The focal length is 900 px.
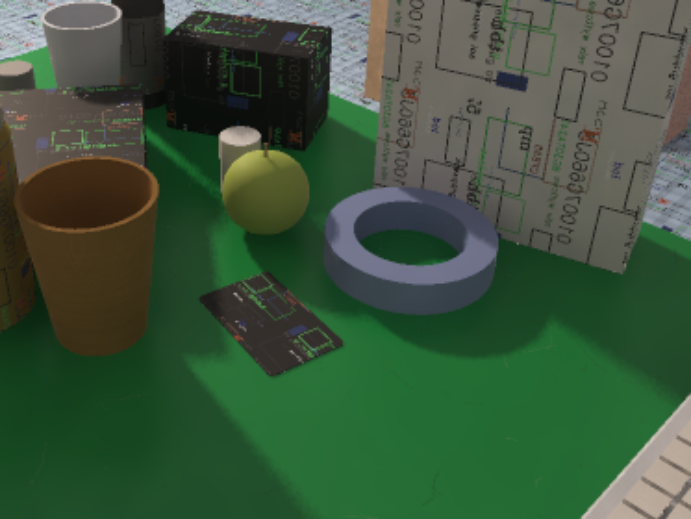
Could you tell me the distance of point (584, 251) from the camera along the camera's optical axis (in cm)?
63.2

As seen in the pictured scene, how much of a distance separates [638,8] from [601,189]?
0.122 m

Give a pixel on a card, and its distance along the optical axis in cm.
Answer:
(271, 323), 56.4 cm

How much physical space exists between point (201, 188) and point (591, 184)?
0.283 m

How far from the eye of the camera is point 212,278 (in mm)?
597

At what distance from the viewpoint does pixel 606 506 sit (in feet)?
1.489

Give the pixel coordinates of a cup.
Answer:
[91, 262]

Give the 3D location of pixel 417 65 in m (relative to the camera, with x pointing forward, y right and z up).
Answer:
(0.611, 0.049, 0.131)

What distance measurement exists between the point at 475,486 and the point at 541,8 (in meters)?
0.283

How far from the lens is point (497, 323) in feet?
1.903

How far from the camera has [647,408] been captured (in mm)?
529

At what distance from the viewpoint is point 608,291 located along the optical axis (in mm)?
613

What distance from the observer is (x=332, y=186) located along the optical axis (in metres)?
0.701

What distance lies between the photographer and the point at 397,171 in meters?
0.663

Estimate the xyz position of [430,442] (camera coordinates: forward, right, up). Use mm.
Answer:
(497, 44, -96)
